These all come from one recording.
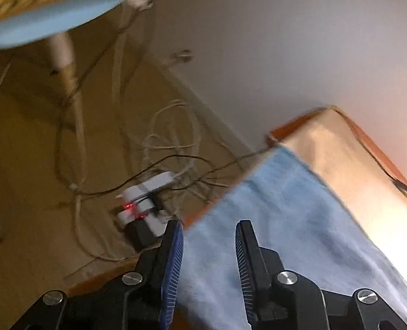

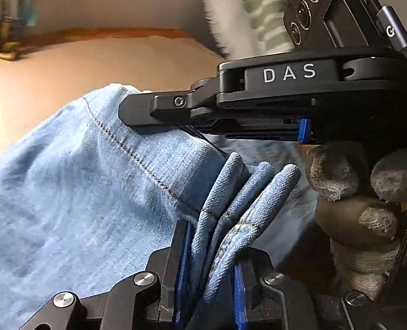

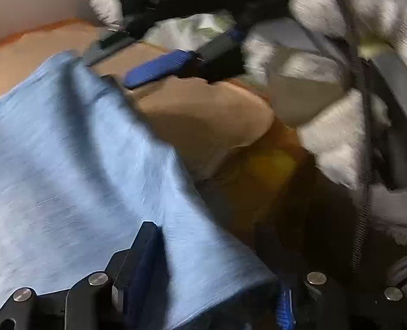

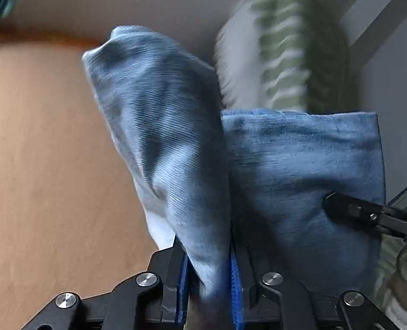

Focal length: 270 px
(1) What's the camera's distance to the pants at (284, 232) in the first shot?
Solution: 0.234 meters
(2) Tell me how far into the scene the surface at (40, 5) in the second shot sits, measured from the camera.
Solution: 0.422 meters
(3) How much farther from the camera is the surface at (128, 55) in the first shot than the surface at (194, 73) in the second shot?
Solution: 0.436 meters
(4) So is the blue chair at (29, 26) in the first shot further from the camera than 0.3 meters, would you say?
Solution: No
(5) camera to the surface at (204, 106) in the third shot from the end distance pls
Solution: 0.112 meters
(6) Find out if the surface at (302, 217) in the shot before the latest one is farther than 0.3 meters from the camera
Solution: No
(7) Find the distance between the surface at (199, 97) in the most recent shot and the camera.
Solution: 0.097 meters
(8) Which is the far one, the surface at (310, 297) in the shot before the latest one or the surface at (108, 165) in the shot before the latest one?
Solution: The surface at (108, 165) in the shot before the latest one
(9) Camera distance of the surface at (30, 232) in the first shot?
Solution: 0.433 meters
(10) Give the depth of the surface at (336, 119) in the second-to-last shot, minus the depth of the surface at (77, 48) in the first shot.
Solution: -0.765 meters
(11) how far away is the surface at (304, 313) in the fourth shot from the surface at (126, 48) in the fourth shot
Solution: 0.108 meters
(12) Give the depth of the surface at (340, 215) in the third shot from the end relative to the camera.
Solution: 0.104 meters
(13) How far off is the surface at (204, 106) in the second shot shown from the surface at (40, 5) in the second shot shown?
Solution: 0.574 meters
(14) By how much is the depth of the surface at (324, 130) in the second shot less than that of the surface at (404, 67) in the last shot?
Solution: 0.877 meters
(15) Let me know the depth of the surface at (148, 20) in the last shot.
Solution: 0.489 meters
